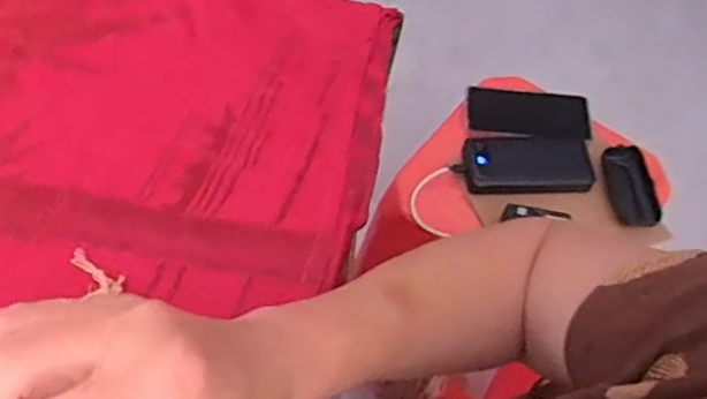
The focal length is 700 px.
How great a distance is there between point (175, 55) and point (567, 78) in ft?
5.625

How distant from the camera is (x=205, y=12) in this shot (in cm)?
52.2

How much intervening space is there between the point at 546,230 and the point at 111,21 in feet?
1.119

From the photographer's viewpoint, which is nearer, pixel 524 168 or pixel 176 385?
pixel 176 385

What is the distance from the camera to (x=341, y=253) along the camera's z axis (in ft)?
1.429

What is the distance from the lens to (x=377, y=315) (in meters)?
0.340

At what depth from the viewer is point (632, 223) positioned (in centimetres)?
83.7

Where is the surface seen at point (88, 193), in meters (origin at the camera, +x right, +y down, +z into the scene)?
(-0.168, -0.004, 0.442)

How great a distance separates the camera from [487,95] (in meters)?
0.925

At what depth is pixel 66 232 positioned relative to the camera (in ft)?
1.399

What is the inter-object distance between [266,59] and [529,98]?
20.78 inches

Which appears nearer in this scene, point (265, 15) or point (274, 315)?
point (274, 315)

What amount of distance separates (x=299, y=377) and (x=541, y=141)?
66.0 centimetres

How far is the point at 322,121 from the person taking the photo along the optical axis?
1.579 feet

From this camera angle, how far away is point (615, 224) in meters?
0.849

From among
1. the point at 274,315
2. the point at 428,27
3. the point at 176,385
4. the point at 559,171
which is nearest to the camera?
the point at 176,385

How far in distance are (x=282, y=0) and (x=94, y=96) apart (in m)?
0.160

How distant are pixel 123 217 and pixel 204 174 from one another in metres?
0.057

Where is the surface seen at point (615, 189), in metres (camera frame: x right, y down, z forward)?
(0.321, -0.012, 0.855)

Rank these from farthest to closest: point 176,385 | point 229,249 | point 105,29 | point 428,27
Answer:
point 428,27 → point 105,29 → point 229,249 → point 176,385

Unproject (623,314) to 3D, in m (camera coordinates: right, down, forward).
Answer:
(0.125, 0.053, 0.324)

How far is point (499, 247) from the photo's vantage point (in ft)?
1.320
